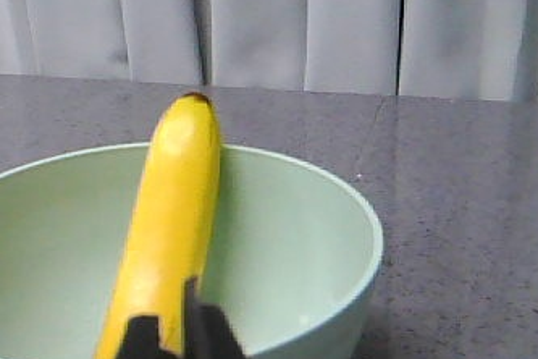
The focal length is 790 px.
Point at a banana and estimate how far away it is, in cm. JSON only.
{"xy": [173, 212], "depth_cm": 37.5}
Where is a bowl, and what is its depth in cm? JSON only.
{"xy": [8, 270], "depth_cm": 39.3}
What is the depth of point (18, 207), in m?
0.40
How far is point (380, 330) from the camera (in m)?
0.43
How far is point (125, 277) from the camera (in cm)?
37.2
